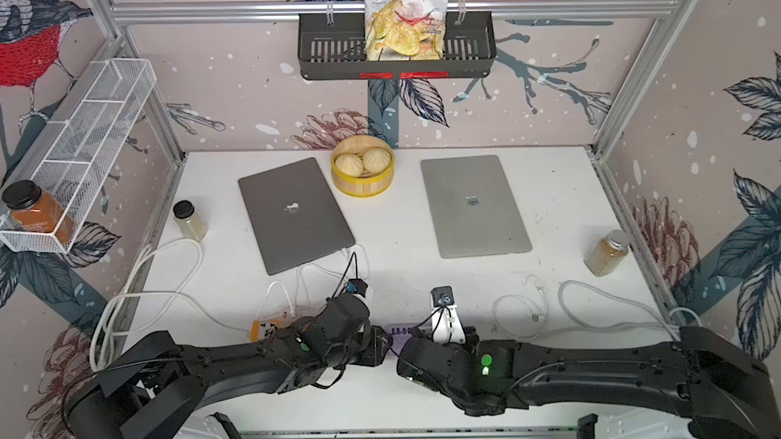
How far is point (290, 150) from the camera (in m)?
1.275
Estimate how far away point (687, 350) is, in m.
0.456
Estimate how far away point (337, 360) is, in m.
0.716
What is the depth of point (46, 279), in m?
0.787
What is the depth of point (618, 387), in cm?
46.9
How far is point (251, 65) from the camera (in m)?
1.090
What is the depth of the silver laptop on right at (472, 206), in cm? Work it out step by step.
Endpoints: (431, 214), (513, 197)
Actual size: about 21.6 cm
Size in pixels = sqrt((513 - 431)^2 + (214 - 197)^2) = 84 px
Focal length: about 440 px
Depth = focal length * actual size / size in pixels = 440 * 21.6 / 84 = 113.1 cm
